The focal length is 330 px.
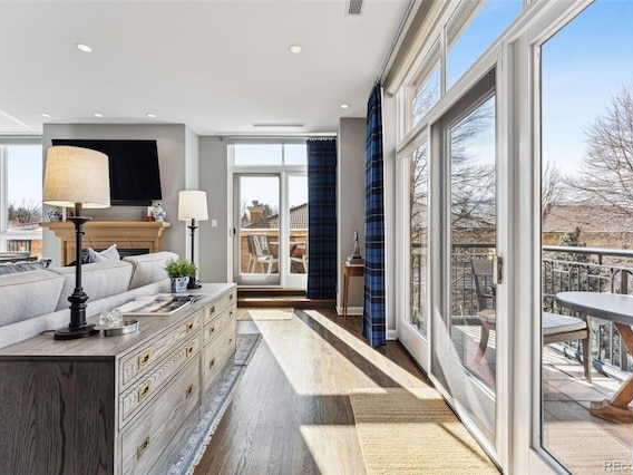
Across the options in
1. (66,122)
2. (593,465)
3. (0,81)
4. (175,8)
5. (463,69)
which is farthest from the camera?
(66,122)

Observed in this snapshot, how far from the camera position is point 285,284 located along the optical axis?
5.58 m

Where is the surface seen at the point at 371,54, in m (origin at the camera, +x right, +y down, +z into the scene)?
(0.49, -1.65, 2.99)

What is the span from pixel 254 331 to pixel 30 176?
193 inches

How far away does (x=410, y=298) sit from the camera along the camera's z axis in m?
3.27

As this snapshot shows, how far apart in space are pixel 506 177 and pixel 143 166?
4.88 metres

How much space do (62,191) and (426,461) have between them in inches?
81.8

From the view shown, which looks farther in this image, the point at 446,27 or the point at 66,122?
the point at 66,122

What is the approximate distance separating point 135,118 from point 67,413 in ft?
15.2

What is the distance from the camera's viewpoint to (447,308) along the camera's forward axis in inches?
88.3

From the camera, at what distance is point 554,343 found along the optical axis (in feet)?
4.35

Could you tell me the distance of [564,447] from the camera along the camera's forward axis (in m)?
1.29

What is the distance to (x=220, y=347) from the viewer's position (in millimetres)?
2438

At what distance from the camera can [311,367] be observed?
2.82 metres

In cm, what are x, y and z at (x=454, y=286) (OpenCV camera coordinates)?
(90, 32, 218)

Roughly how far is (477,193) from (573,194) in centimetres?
67

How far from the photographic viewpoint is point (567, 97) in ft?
4.08

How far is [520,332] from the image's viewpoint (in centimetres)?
145

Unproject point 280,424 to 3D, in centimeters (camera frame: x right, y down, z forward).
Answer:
(-21, 110, 197)

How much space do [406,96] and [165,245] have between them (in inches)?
154

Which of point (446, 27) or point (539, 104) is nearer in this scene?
point (539, 104)

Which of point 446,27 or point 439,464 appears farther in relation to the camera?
point 446,27

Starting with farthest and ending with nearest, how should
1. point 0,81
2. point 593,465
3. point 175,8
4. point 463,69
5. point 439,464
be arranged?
point 0,81
point 175,8
point 463,69
point 439,464
point 593,465
